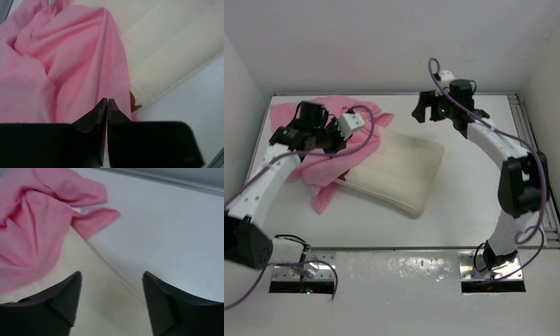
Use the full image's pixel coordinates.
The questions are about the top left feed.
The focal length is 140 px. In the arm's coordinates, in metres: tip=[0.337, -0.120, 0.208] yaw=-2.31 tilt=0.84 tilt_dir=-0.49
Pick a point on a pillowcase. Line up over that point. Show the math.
Pillowcase: at (70, 63)
Where the gripper would land: (126, 89)
Offset right in the image ~ -0.115 m
Offset up in the image ~ 0.053 m
Image right, in the arm's axes = (cos(yaw), sin(yaw)) = (cos(-2.31), sin(-2.31)) = (-0.674, -0.739)
Image up, in the arm's axes = (-sin(yaw), cos(yaw)) = (0.739, -0.674)
Move = offset right * image right + offset up * image up = -0.115 * (-0.674, -0.739) + 0.053 * (0.739, -0.674) = (0.117, 0.049) m
Target = tip + move = (0.337, -0.120) + (0.117, 0.049) = (0.454, -0.071) m
Length of the move = sqrt(0.117**2 + 0.049**2) = 0.127 m
Lined up already (within 0.02 m)? 0.127 >= 0.02, so no
